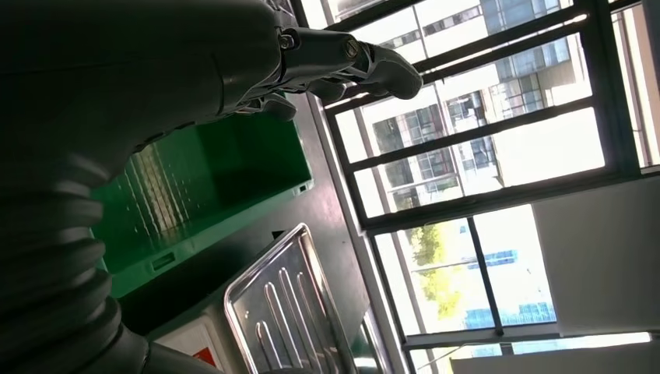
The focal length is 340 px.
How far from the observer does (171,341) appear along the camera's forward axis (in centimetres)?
29.4
